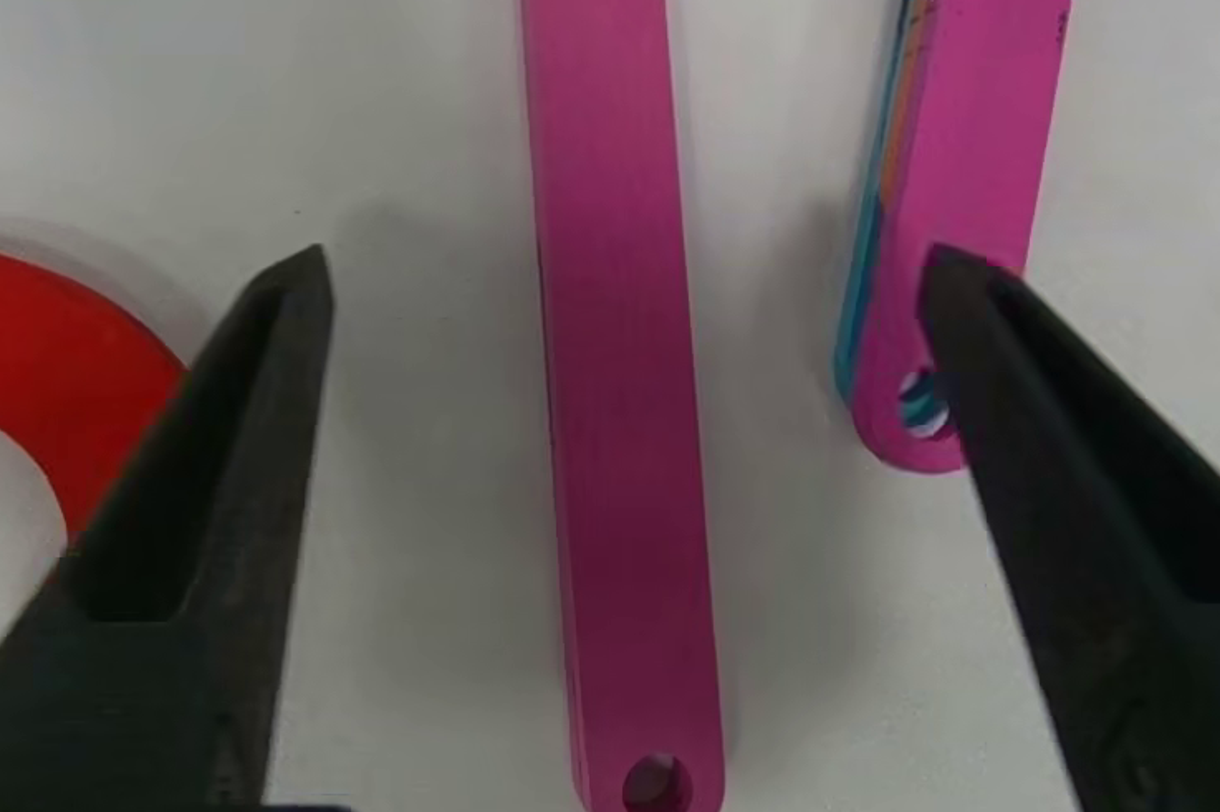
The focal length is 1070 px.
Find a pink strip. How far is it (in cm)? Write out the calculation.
Position in the image: (639, 644)
Edge pixels: (546, 349), (690, 339)
Size in the image = sqrt((690 - 546)^2 + (349 - 339)^2) = 144 px
Actual size: about 1.8 cm
Depth = focal length * actual size / size in the image = 1070 * 1.8 / 144 = 13.4 cm
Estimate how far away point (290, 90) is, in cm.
13.3
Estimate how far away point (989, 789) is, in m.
0.14
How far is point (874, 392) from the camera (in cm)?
13.3
